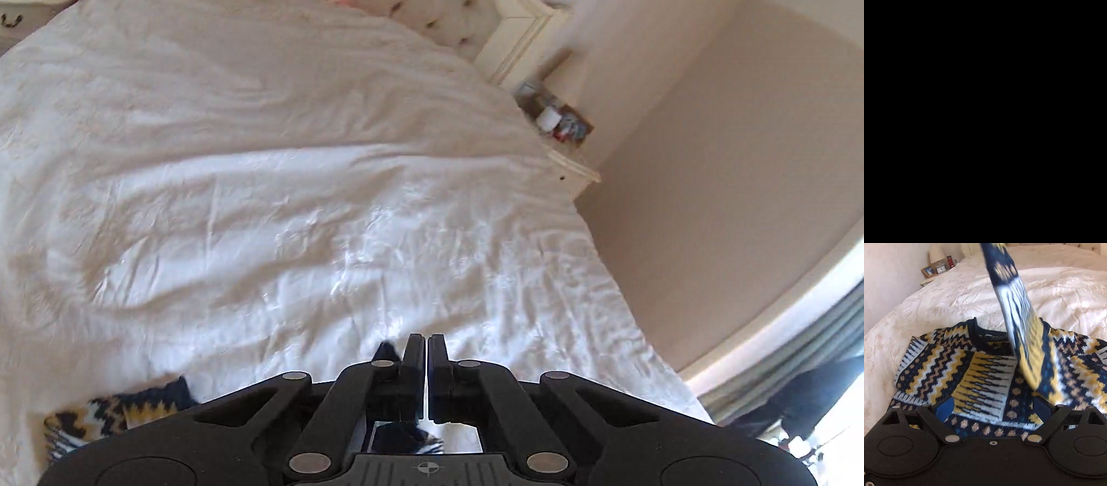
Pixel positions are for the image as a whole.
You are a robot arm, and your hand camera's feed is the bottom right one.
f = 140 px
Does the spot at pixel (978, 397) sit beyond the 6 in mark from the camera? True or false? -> True
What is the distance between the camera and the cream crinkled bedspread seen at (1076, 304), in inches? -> 11.1 in
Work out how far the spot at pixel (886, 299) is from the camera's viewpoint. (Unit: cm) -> 109.1 cm
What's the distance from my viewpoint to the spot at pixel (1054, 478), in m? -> 0.031 m
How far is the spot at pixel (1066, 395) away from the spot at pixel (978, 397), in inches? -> 5.0 in
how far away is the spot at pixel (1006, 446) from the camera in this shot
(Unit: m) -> 0.052 m
